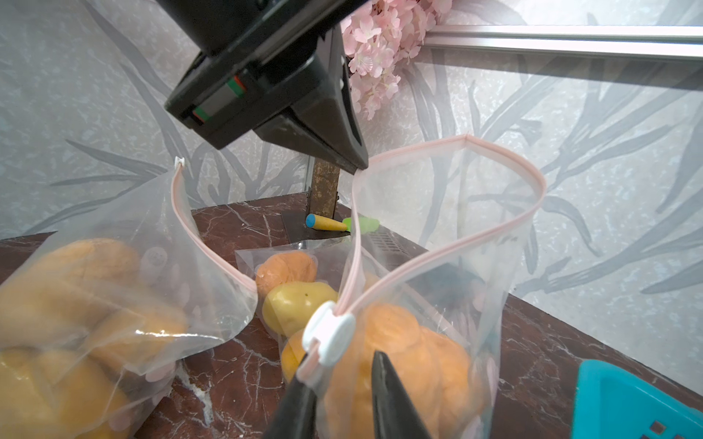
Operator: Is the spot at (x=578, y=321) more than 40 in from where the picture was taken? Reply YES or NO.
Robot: NO
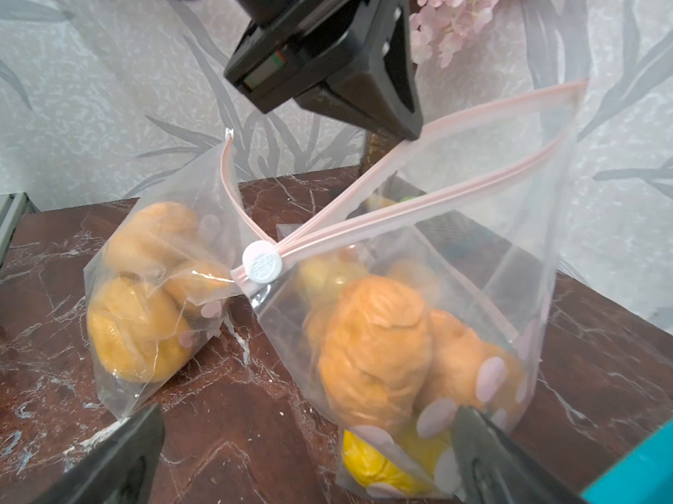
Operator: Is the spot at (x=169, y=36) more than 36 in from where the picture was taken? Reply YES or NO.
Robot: NO
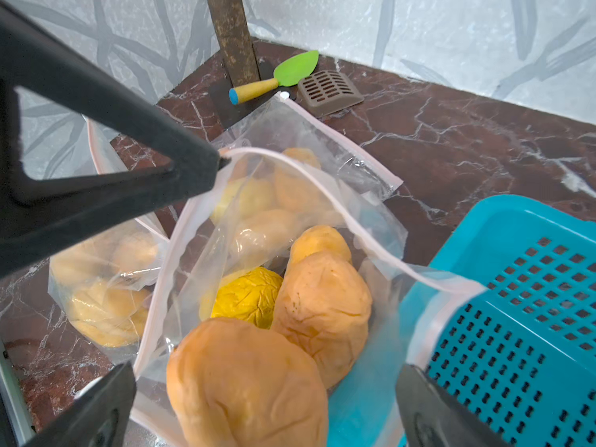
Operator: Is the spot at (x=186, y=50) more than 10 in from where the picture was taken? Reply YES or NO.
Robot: YES
